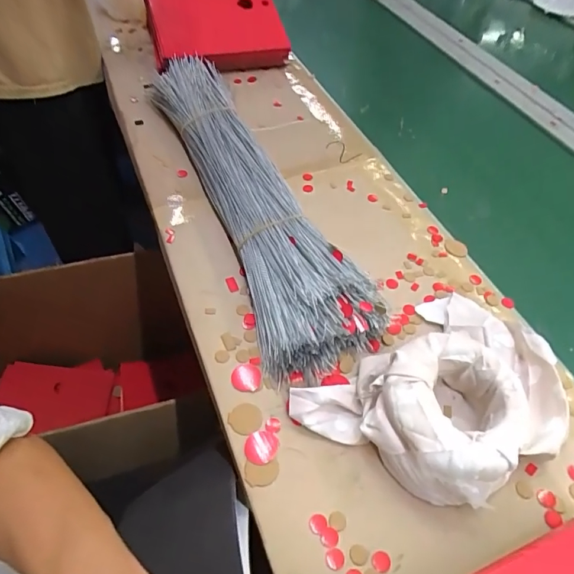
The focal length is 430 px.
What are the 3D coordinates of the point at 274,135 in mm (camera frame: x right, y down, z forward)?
(-19, -234, 664)

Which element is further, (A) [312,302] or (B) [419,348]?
(A) [312,302]

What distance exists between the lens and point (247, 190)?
509 mm

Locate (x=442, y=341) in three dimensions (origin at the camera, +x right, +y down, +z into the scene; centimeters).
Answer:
(13.7, 4.8, 37.8)

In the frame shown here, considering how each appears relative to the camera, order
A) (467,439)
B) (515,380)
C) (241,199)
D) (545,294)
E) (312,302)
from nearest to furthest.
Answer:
(467,439), (515,380), (312,302), (241,199), (545,294)

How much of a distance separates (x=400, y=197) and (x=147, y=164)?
0.352m

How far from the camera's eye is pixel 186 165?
598mm

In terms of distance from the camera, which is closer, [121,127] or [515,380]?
[515,380]

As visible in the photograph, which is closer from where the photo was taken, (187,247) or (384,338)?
(384,338)

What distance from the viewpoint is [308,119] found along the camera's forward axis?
0.674 meters

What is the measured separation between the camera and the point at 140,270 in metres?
0.914

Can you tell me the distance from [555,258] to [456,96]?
19.32 inches

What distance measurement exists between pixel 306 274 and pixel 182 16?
0.875 metres

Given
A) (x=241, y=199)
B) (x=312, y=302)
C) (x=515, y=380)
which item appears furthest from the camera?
(x=241, y=199)

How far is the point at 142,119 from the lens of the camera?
0.672 metres

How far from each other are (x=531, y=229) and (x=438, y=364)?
29.0 centimetres

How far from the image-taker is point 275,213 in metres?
0.478

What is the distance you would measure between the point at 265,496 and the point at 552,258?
46.8 cm

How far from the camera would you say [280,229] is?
0.466 metres

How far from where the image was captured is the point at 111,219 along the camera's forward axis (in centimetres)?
86.1

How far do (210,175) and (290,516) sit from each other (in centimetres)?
40.3

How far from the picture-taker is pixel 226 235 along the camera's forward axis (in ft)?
1.709

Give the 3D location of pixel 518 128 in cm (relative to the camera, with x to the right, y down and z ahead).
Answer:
(38.7, -26.5, 72.1)
